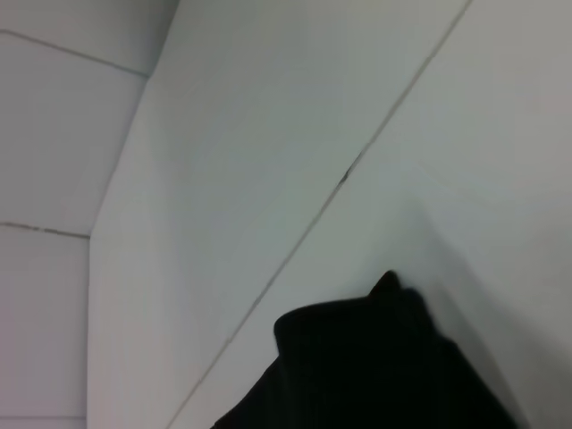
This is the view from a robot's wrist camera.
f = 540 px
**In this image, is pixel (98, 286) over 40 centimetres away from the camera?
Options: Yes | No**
Yes

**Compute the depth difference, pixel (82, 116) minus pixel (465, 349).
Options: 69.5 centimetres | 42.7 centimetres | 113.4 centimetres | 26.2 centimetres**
69.5 centimetres

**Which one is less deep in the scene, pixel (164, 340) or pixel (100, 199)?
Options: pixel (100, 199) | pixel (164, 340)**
pixel (164, 340)

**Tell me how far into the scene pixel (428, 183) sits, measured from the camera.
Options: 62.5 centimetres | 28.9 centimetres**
28.9 centimetres

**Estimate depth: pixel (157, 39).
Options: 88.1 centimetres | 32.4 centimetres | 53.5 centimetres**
88.1 centimetres

